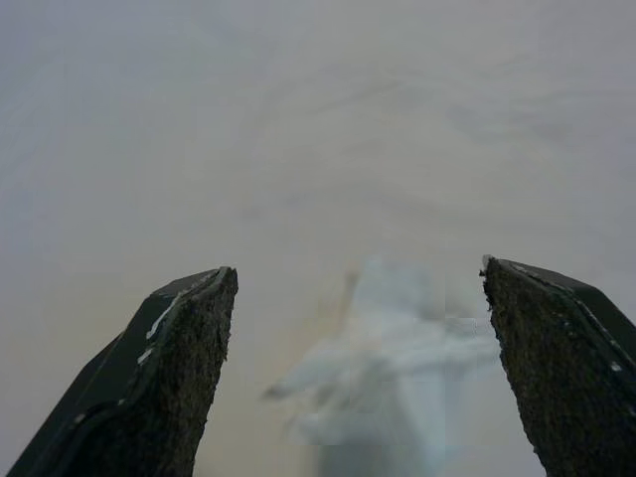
Which object has the greater depth, the spot at <234, 293> or the spot at <606, 439>?
(A) the spot at <234, 293>
(B) the spot at <606, 439>
Answer:
A
Which object has the greater depth, the spot at <347, 349> or the spot at <555, 308>?
(A) the spot at <347, 349>
(B) the spot at <555, 308>
Answer:
A
Which object has the greater depth, the spot at <144, 440> or the spot at <361, 67>?
(A) the spot at <361, 67>
(B) the spot at <144, 440>
Answer:
A
How much distance separates the camera from the spot at <17, 138>?
(A) 23 centimeters
(B) 12 centimeters
(C) 42 centimeters
Answer:
A
